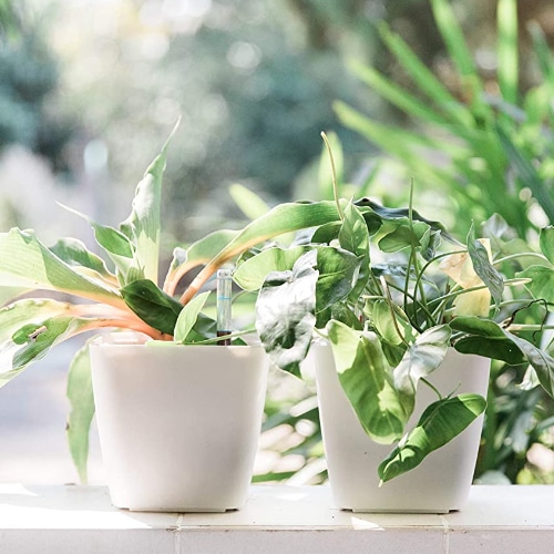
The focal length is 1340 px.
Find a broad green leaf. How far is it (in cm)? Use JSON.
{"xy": [147, 217], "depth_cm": 111.6}
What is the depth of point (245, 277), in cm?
105.0
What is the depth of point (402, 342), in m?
1.05
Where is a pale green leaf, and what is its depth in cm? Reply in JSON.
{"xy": [80, 410], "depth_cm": 118.9}
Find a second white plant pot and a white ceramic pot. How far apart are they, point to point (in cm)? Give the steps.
Second white plant pot: pixel (177, 423), depth ~ 106.7 cm
White ceramic pot: pixel (367, 455), depth ~ 107.1 cm
Difference across the image ~ 15.3 cm
Depth difference = 107.1 - 106.7 = 0.4 cm
Total distance = sqrt(difference across the image**2 + depth difference**2) = sqrt(15.3**2 + 0.4**2) = 15.3 cm
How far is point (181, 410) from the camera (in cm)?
106.7
